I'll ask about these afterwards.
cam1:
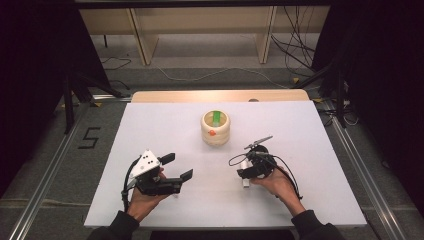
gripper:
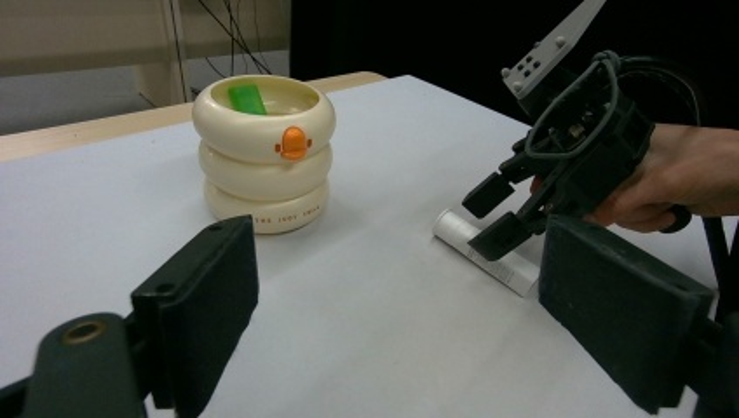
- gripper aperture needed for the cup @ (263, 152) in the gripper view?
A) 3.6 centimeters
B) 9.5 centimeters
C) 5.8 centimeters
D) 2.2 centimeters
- B
